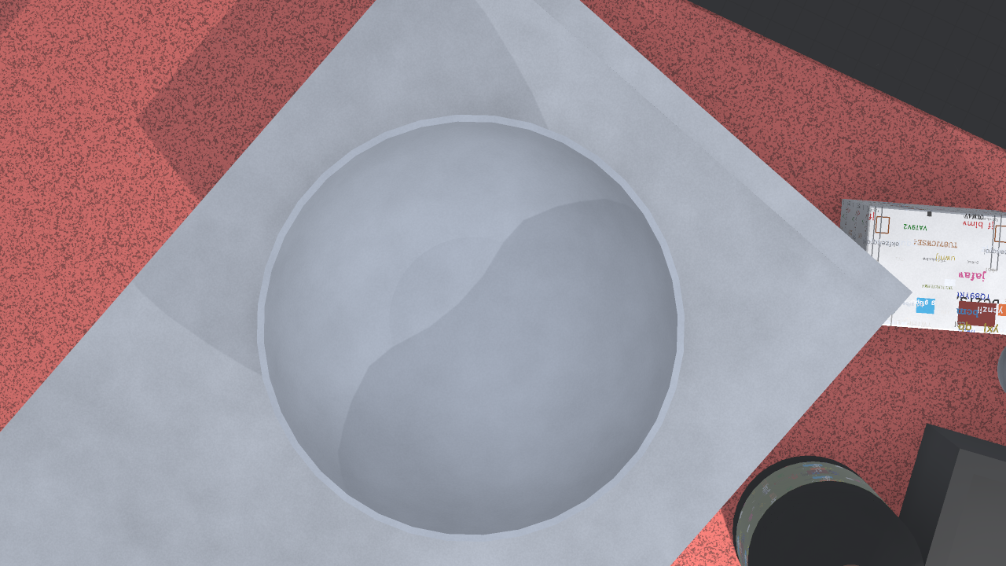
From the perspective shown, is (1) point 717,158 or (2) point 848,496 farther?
(2) point 848,496

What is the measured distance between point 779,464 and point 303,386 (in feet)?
1.92

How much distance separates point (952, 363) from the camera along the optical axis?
2.21 metres

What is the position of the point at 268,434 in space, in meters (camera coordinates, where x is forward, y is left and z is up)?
(1.714, 0.105, -0.068)

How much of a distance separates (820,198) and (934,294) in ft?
0.63

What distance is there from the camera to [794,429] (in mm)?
2217

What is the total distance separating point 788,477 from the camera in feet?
6.96

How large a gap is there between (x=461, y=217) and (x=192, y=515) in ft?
0.59

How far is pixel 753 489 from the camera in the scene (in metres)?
2.18

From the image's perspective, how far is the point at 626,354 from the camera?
66.33 inches

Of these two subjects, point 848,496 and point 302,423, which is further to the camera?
point 848,496

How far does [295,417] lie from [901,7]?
1407 millimetres

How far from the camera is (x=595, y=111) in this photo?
5.599ft

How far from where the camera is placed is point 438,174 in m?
1.69

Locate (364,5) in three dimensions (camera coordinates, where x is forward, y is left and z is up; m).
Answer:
(2.208, 0.080, 0.160)

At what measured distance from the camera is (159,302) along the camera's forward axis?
171.1cm

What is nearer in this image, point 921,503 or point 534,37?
point 534,37
